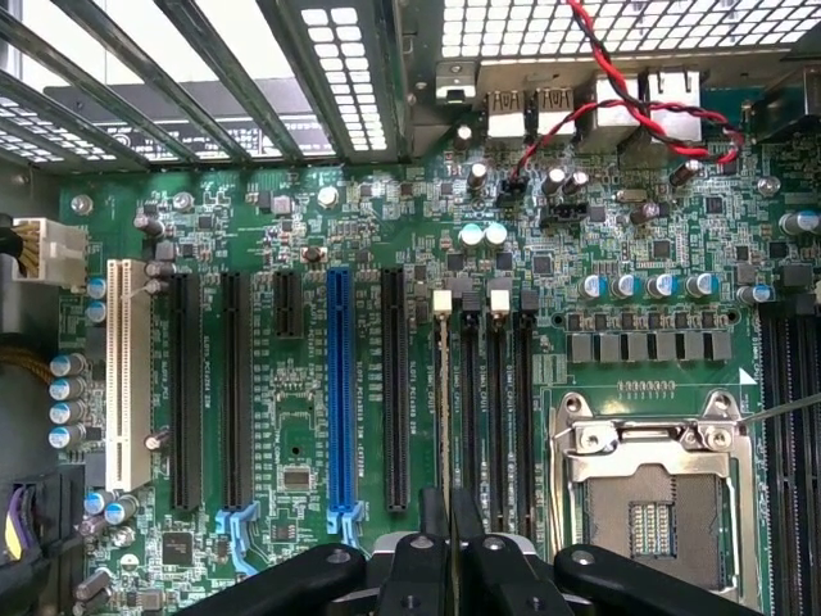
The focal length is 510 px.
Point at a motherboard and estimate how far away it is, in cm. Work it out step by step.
Location: (314, 343)
Edge pixels: (65, 378), (771, 375)
Apparent size = √((771 − 65)² + (378 − 375)²) = 706 px
Real size ≈ 27.5 cm
Distance from the camera = focal length × real size ÷ apparent size = 510 × 27.5 ÷ 706 = 19.9 cm
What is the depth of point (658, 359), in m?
0.190
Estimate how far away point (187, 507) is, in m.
0.192
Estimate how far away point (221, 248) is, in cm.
20.2
